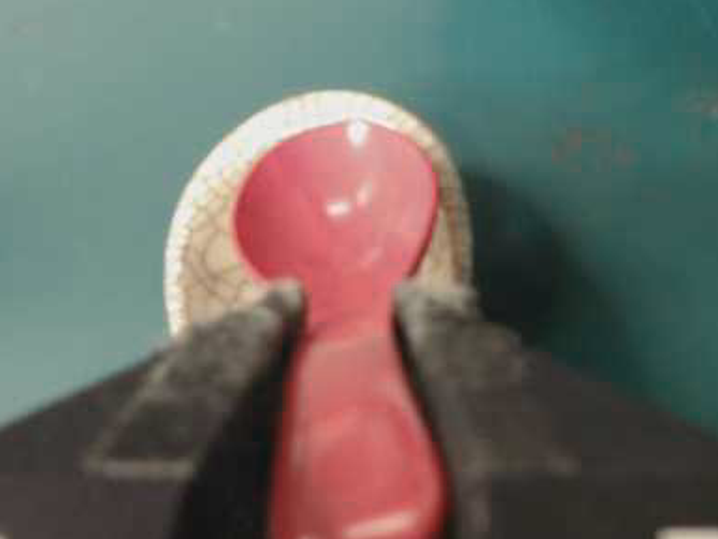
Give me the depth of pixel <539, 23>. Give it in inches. 11.1 inches or so.
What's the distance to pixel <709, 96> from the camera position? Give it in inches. Around 10.2 inches.
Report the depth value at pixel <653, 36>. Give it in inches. The camera is 10.6 inches from pixel <653, 36>.
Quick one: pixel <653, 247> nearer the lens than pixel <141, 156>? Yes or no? Yes.
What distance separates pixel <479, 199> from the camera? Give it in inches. Maybe 10.4 inches.
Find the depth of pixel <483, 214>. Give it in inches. It's 10.3 inches away.
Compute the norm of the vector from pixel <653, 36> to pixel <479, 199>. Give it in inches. roughly 2.1 inches
